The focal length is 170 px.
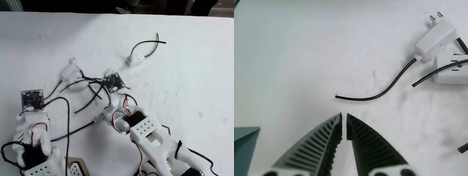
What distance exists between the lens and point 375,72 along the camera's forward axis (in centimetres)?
21.0

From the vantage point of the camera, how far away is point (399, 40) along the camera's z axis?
222mm

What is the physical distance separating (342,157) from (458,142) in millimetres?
115

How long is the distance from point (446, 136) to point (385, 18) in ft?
0.568

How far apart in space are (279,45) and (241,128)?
0.447ft

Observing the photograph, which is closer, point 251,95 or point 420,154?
point 420,154

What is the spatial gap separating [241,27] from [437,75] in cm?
34.1

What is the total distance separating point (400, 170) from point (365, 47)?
181 mm

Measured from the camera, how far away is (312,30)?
10.55 inches

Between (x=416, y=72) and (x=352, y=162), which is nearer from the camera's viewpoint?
(x=352, y=162)

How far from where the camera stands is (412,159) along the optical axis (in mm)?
161

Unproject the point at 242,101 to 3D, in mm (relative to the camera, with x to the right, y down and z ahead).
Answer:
(-153, 22, 242)

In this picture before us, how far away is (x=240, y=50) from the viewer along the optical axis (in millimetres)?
290

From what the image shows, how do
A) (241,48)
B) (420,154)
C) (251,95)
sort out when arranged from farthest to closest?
(241,48) > (251,95) > (420,154)

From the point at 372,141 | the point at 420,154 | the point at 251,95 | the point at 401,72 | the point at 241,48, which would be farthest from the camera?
the point at 241,48

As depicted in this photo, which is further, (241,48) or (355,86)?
(241,48)

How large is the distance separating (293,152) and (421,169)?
0.127 m

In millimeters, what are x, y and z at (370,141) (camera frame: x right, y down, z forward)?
(13, 32, 98)

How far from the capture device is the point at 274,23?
0.297m

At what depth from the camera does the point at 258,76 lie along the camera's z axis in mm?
254

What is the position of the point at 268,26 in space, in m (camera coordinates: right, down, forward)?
(-0.141, -0.106, 0.298)

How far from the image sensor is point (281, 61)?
0.841 ft

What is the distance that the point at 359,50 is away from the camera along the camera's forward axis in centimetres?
23.1
